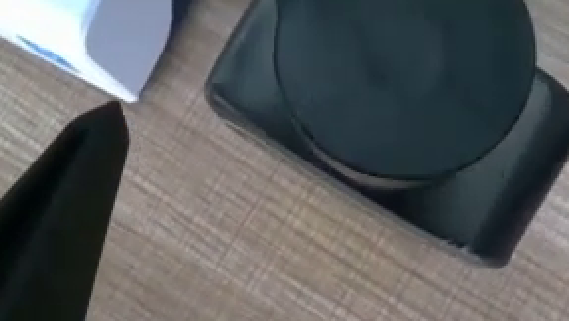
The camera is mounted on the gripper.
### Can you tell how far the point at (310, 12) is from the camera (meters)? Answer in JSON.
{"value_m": 0.079}

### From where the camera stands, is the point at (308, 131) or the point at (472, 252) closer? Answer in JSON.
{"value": "point at (308, 131)"}

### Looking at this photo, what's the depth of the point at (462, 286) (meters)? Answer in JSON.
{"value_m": 0.202}

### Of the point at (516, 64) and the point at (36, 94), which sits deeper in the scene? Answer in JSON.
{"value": "point at (36, 94)"}

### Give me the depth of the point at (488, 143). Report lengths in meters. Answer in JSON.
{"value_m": 0.075}

